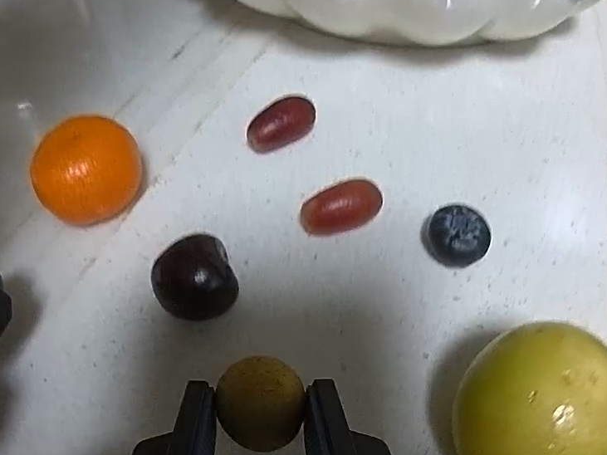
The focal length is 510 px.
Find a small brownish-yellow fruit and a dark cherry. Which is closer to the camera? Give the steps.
Small brownish-yellow fruit: pixel (259, 401), depth ~ 11.1 cm
Dark cherry: pixel (194, 275), depth ~ 15.6 cm
Depths: 11.1 < 15.6
Answer: small brownish-yellow fruit
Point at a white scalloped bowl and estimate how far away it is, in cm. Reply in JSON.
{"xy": [499, 11], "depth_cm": 18.6}
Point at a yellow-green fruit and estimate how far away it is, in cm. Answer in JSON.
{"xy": [540, 409], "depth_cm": 9.7}
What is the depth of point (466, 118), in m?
0.212
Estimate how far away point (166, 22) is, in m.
0.303
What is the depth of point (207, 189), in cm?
20.6
